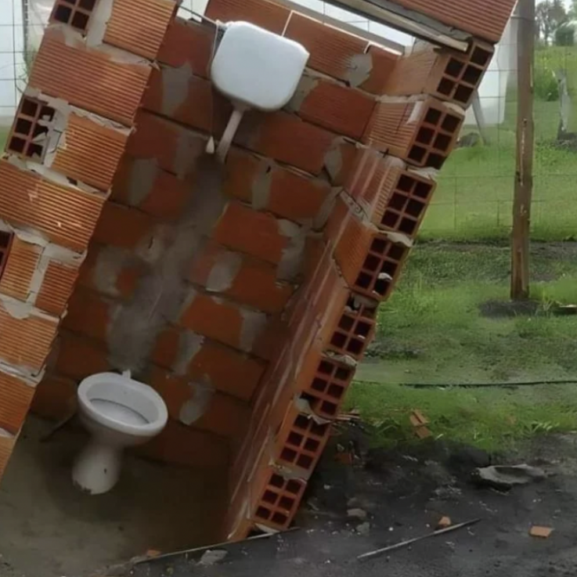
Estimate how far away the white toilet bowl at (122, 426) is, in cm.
254.7
